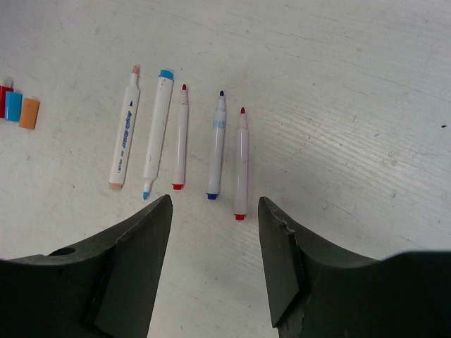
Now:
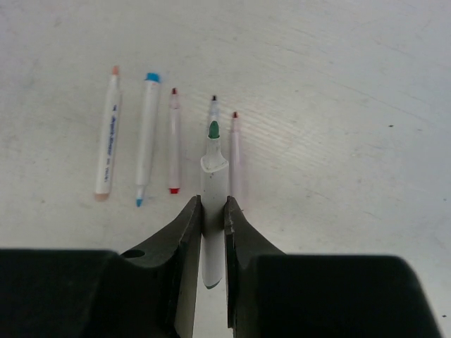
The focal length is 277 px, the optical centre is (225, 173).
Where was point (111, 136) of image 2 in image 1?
[126, 130]
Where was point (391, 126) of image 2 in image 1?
[444, 127]
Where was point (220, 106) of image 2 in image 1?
[229, 102]
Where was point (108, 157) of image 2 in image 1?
[122, 149]
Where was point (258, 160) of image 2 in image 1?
[265, 161]
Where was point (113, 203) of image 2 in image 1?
[125, 194]
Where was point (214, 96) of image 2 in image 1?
[222, 91]
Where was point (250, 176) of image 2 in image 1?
[256, 178]
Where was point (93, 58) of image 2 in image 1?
[120, 60]
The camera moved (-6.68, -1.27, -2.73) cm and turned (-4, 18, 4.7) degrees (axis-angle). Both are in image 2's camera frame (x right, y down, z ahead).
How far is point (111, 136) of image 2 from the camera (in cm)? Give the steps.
Same point in image 1: (126, 130)
Lens distortion: small
Corrected for the turn = (126, 130) rotated by (4, -18, -4.7) degrees = (4, 114)
Shift in x = 4 - 111 = -107 px
Pixels from centre = 4 - 225 = -221 px
Depth = (focal length * move right - pixels from centre * move ahead) / shift = (277 * (-6.68) - (-221) * (-2.73)) / (-107) = (-1850.36 - 603.33) / (-107) = -2453.69 / (-107) = 22.9 cm
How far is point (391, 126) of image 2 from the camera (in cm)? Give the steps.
Same point in image 1: (444, 127)
Lens distortion: small
Corrected for the turn = (444, 127) rotated by (4, -18, -4.7) degrees = (325, 104)
Shift in x = 325 - 391 = -66 px
Pixels from centre = 325 - 225 = 100 px
Depth = (focal length * move right - pixels from centre * move ahead) / shift = (277 * (-6.68) - 100 * (-2.73)) / (-66) = (-1850.36 - (-273)) / (-66) = -1577.36 / (-66) = 23.9 cm
